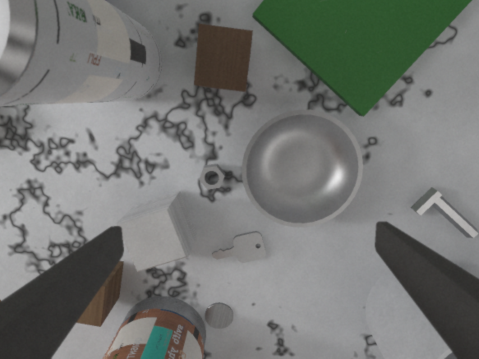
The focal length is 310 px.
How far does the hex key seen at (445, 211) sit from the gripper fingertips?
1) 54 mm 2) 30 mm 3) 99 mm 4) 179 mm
4)
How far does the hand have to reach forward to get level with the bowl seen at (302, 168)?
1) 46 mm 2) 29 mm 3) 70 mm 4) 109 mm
4)
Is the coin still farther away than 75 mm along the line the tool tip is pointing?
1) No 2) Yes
2)
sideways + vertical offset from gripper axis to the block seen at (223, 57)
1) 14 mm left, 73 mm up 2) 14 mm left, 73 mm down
1)
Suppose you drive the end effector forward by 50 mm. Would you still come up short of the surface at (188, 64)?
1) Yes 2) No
1)
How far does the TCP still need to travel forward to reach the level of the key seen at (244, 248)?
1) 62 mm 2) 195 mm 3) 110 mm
3)
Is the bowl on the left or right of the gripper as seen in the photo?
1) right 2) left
1)
